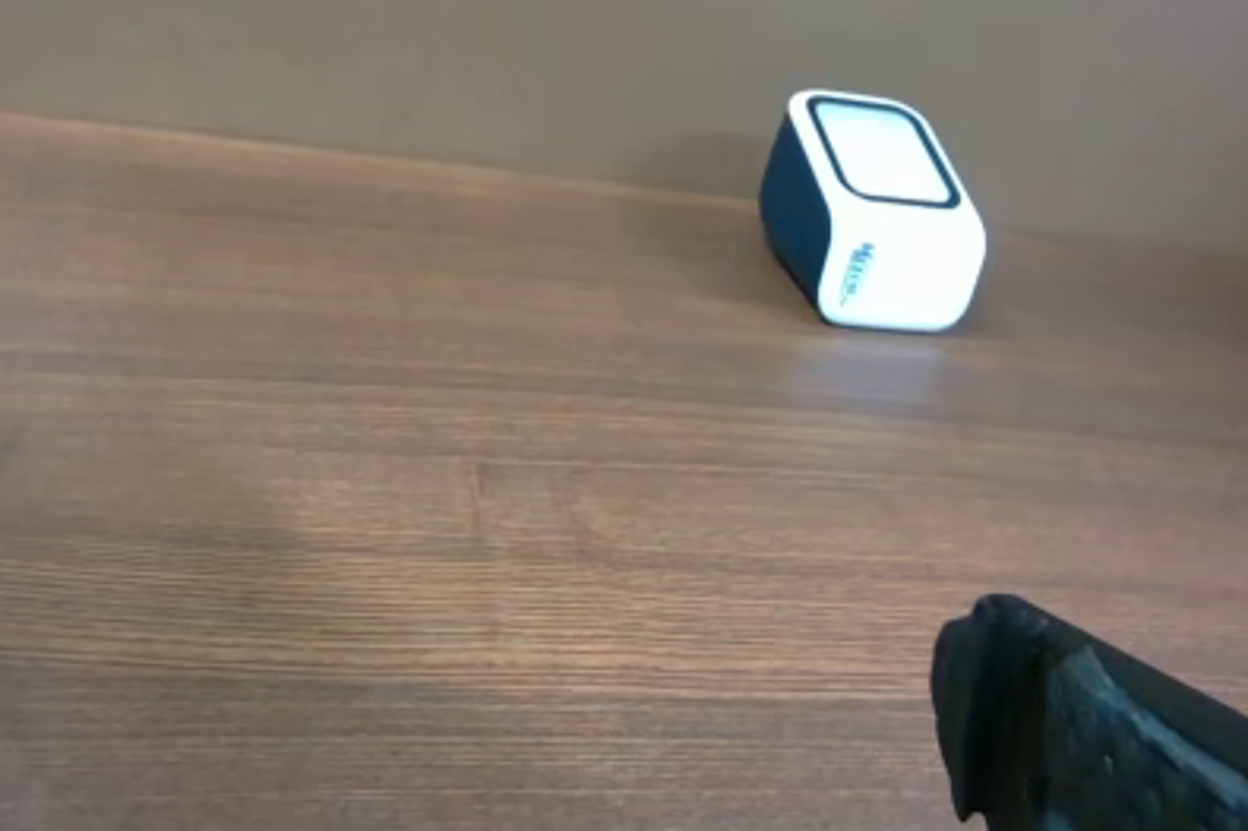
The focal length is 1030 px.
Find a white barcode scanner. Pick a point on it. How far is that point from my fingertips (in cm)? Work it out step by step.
Where the fingertips would meet: pixel (465, 648), depth ~ 9.5 cm
White barcode scanner: pixel (873, 225), depth ~ 51.5 cm
Forward = object depth - fingertip depth = 51.5 - 9.5 = 42.0 cm
Right of the fingertips ~ 20.1 cm
Down from the fingertips ~ -6.4 cm
Distance = sqrt(forward**2 + right**2 + down**2) = sqrt(42.0**2 + 20.1**2 + (-6.4)**2) = 47.0 cm
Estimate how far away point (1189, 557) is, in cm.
41.6
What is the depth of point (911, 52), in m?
0.630
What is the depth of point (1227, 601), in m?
0.396
